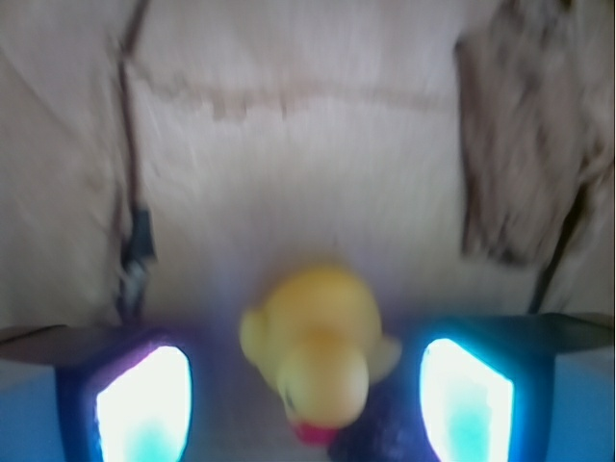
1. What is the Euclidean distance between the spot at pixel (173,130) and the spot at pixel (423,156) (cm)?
6.5 cm
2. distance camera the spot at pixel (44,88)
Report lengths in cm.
7.6 cm
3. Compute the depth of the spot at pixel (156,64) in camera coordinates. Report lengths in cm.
7.6 cm
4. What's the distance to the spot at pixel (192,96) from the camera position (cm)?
7.8 cm
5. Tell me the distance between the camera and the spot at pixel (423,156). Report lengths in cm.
8.3 cm
